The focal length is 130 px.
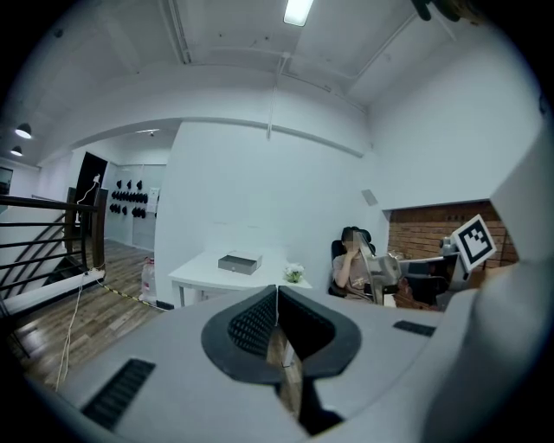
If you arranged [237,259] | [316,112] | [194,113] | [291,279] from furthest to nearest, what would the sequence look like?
[316,112] → [194,113] → [237,259] → [291,279]

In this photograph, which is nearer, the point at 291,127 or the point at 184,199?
the point at 184,199

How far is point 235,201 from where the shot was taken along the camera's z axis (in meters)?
1.222

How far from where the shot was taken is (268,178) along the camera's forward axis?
1277 millimetres

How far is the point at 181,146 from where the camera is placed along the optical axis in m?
1.118

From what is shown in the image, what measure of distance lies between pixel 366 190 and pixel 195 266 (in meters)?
1.881

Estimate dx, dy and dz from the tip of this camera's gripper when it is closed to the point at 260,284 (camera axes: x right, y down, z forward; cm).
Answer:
(-9.9, 30.2, 58.3)

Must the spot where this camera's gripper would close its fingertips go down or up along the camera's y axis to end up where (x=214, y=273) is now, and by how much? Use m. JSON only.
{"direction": "down", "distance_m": 0.268}

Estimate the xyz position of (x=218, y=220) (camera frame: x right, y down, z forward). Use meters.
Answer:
(-0.564, -0.012, 1.197)

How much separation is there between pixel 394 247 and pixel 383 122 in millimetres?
1683

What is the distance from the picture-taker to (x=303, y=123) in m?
1.304

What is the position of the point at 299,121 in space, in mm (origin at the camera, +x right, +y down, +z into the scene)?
(265, -1166, 1297)

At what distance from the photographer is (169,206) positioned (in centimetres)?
110.8

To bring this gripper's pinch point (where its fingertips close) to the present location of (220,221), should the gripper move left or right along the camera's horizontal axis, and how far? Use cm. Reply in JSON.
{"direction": "left", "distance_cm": 55.4}

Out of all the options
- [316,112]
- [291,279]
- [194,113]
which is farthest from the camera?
[316,112]

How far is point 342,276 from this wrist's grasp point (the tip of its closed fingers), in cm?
110.7

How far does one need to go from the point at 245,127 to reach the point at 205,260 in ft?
4.570

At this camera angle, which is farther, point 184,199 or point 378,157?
point 378,157

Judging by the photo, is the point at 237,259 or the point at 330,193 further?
the point at 330,193

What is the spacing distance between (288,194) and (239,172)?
1.776 ft

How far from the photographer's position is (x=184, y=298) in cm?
112.3

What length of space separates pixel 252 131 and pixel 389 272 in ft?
5.198

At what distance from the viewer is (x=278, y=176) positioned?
4.248 ft

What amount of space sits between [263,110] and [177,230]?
160.0 centimetres

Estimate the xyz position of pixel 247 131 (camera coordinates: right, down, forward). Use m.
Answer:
(-0.326, -0.975, 1.242)

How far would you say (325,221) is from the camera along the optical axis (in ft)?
4.560

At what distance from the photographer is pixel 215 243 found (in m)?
1.192
